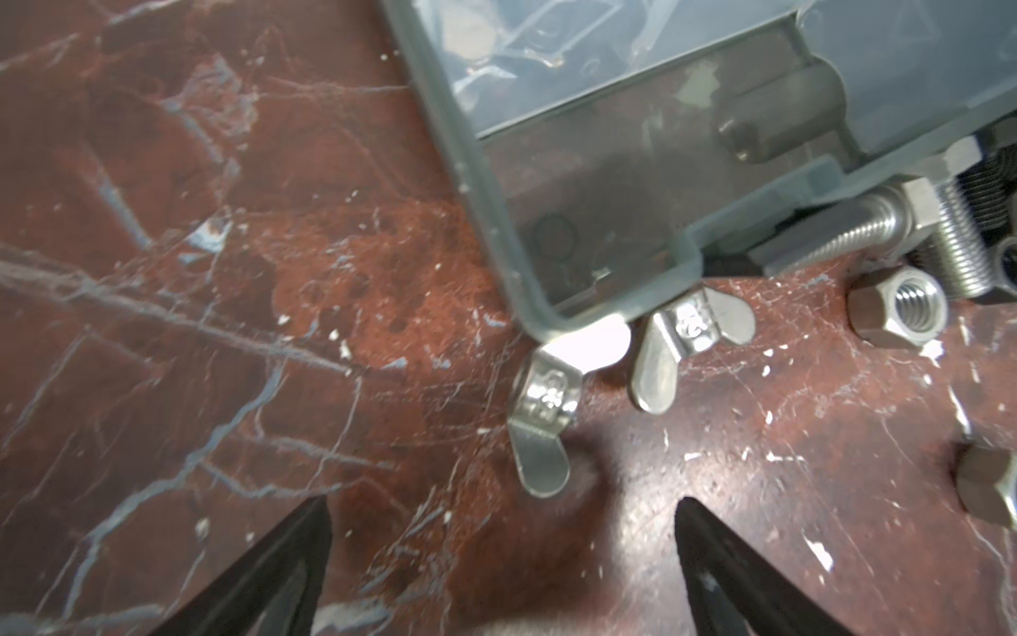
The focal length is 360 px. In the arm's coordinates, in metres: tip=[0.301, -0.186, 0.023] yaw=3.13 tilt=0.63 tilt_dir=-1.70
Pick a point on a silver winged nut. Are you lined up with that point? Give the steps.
Silver winged nut: at (544, 396)
Going straight down, the gripper lands at: (498, 502)
Error right in the image ≈ 0.011 m
Error up in the image ≈ 0.030 m
Image right, in the arm's axes = (cos(yaw), sin(yaw)) = (cos(3.13), sin(3.13)) = (-1.000, 0.012)
Image up, in the arm's axes = (-sin(yaw), cos(yaw)) = (-0.012, -1.000)
Move = error right * image right + error up * image up = 0.011 * (-1.000, 0.012) + 0.030 * (-0.012, -1.000) = (-0.011, -0.030) m
New position = tip + move = (0.301, -0.186) + (-0.011, -0.030) = (0.290, -0.216) m
Distance to move = sqrt((-0.011)^2 + (-0.030)^2) = 0.032 m
Lined up (within 0.02 m)? 0.032 >= 0.02, so no
